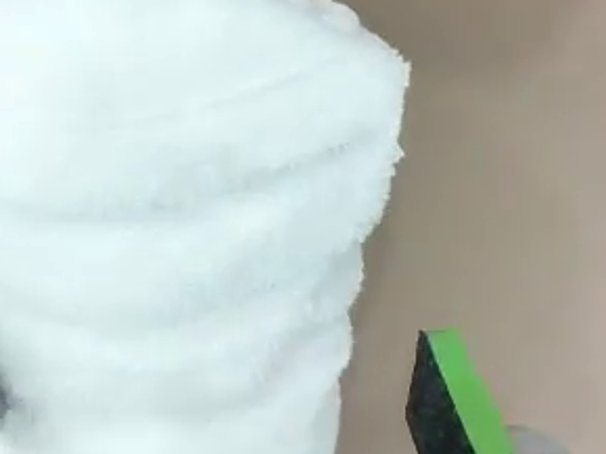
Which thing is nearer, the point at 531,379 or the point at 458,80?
the point at 458,80

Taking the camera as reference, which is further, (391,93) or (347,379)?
(347,379)

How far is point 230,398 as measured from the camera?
13.9 centimetres

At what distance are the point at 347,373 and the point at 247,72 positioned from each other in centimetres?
11.7

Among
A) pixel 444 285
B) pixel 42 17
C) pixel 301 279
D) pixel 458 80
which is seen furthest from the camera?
pixel 444 285

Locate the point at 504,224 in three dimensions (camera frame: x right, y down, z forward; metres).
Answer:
(0.053, 0.000, 0.195)

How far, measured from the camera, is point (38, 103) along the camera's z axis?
0.118m

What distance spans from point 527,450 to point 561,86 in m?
0.099

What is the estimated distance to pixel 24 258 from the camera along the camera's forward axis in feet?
0.408

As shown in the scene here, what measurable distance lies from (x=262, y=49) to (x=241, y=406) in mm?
66

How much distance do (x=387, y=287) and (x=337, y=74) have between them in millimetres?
88

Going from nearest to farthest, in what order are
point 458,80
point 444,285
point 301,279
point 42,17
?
1. point 42,17
2. point 301,279
3. point 458,80
4. point 444,285

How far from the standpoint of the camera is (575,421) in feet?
0.728

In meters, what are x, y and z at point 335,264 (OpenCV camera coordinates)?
(0.006, 0.007, 0.144)

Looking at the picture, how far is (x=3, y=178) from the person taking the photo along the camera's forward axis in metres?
0.122

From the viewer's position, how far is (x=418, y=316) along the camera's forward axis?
206 mm

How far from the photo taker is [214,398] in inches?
5.40

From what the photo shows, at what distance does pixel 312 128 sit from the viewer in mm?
127

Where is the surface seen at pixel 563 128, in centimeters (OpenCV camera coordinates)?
(6.7, -2.4, 18.4)

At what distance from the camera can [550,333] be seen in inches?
8.22

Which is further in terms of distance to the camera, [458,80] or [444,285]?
[444,285]

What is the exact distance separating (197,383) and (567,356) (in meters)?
0.124

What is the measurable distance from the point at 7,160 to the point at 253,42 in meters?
0.046
